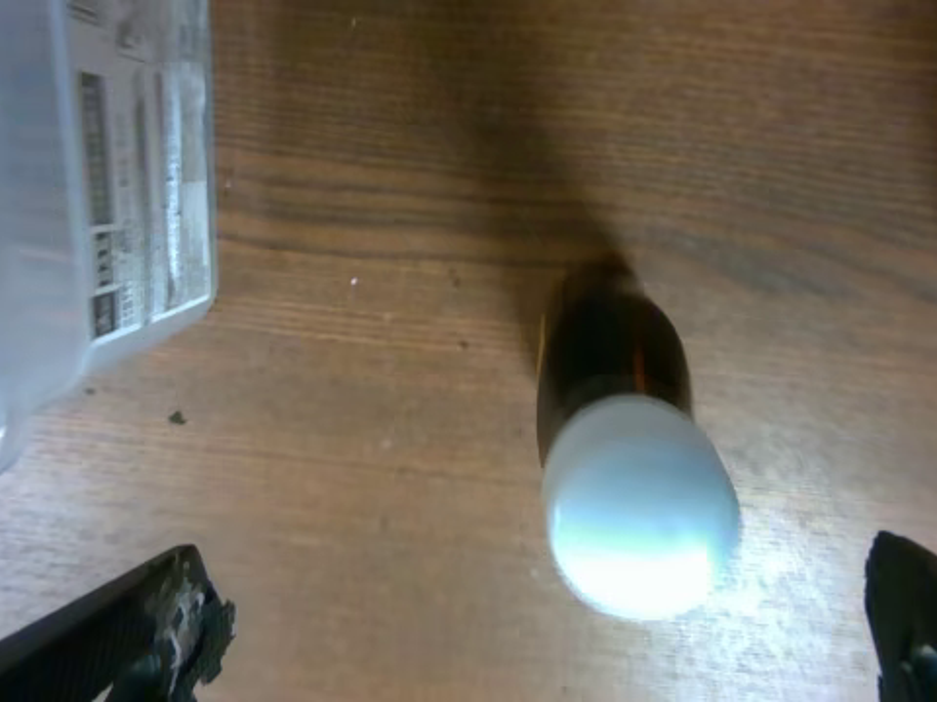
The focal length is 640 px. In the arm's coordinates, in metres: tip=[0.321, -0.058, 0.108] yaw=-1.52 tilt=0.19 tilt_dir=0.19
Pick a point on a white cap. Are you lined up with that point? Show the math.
White cap: pixel (643, 509)
Going straight down, the gripper lands at: (525, 374)
Gap right in the picture ≈ 0.019 m
Gap up in the picture ≈ 0.012 m (as if seen from straight overhead; perspective puts the point's pixel below the landing spot)
Picture right, in the arm's axes = (cos(yaw), sin(yaw)) = (cos(-1.52), sin(-1.52)) = (0.051, -0.999)
Picture up, in the arm's axes = (-sin(yaw), cos(yaw)) = (0.999, 0.051)
Move = gap right × picture right + gap up × picture up = 0.019 × (0.051, -0.999) + 0.012 × (0.999, 0.051) = (0.013, -0.018) m
Goal = tip + move = (0.321, -0.058) + (0.013, -0.018) = (0.334, -0.076) m
Length of the move = √(0.013² + (-0.018)²) = 0.022 m
Lined up (within 0.02 m)? 0.022 ≥ 0.02, so no
